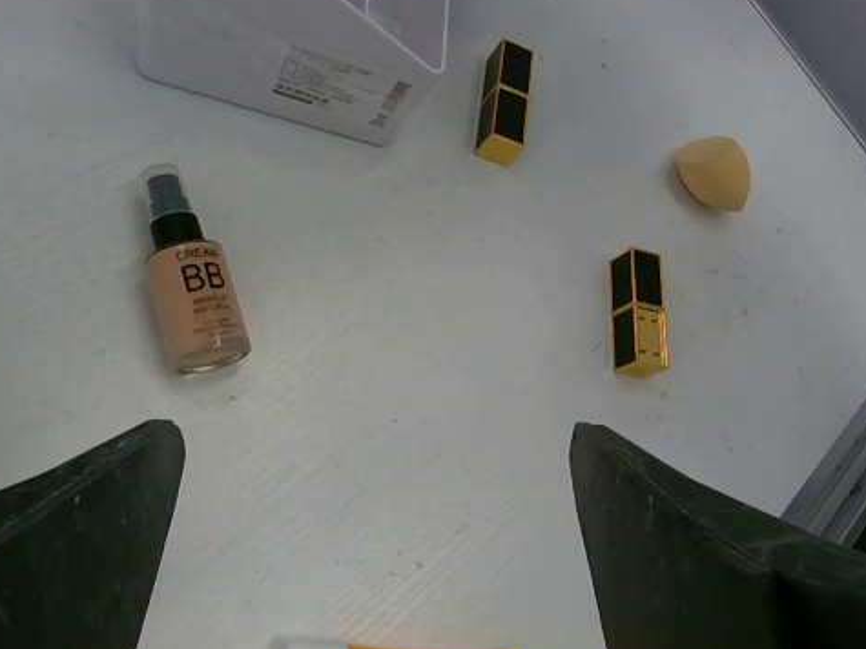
> How far are the tips of the gripper jaws from the beige bottle?
182 mm.
> Left or right of the claw is the white box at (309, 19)?
Left.
> Along the approach vector, what's the offset from the TCP to the white box?
235 mm.
